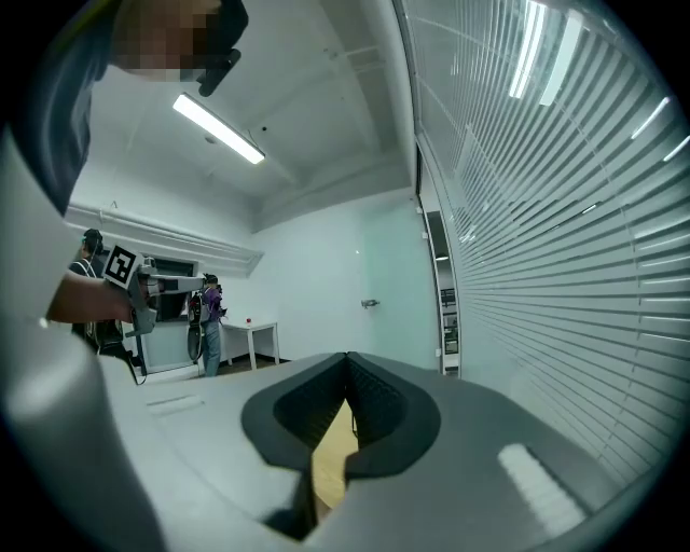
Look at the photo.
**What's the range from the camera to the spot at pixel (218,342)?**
1.71 m.

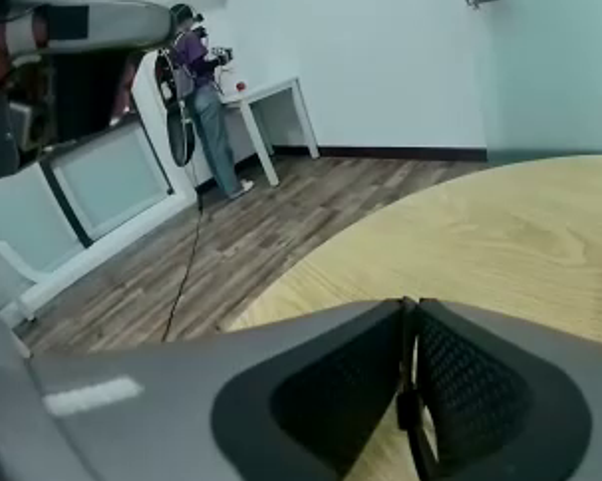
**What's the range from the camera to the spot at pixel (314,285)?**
0.28 m.

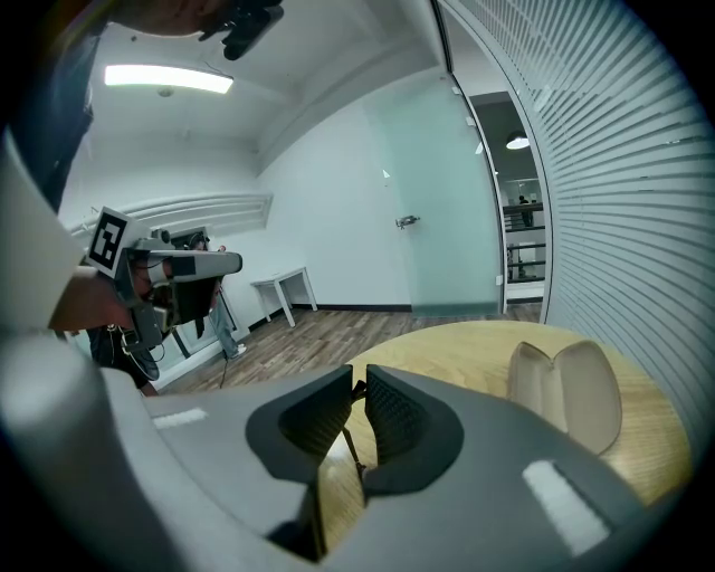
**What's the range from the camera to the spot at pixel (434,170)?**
1.21 m.

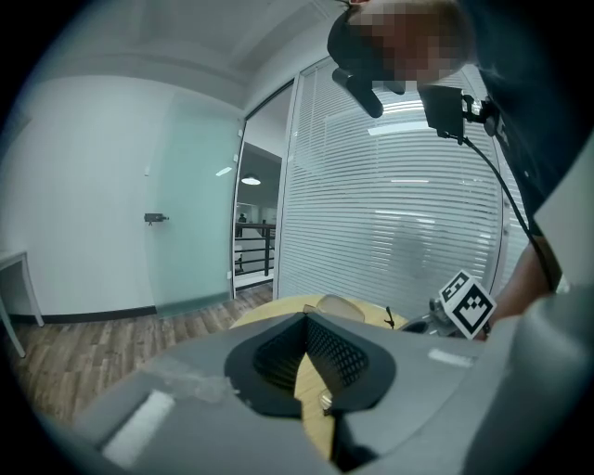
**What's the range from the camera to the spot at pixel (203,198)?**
1.24 m.

